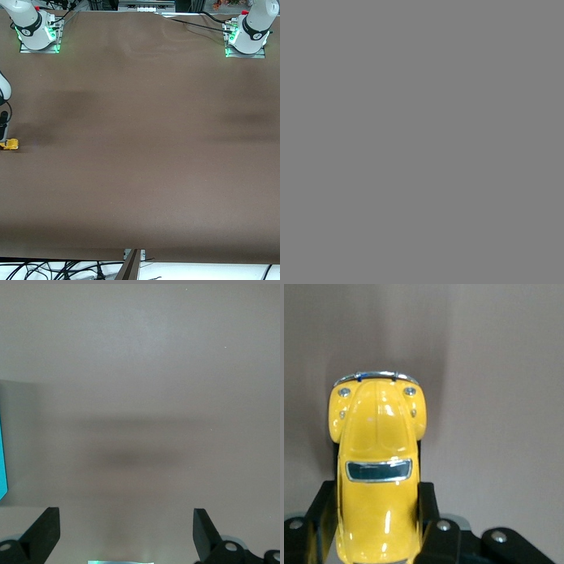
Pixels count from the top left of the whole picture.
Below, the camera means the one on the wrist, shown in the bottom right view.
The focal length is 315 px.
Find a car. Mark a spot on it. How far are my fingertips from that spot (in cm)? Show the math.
Where the fingertips would meet: at (379, 500), depth ≈ 16.4 cm
Car: at (376, 473), depth ≈ 14.1 cm
Forward = object depth - fingertip depth = 14.1 - 16.4 = -2.3 cm
Right of the fingertips ≈ 0.0 cm
Down from the fingertips ≈ -2.0 cm
Distance = sqrt(forward^2 + right^2 + down^2) = sqrt((-2.3)^2 + 0.0^2 + (-2.0)^2) = 3.0 cm
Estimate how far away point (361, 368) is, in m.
0.162
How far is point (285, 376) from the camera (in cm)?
15.9
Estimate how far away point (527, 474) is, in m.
0.182
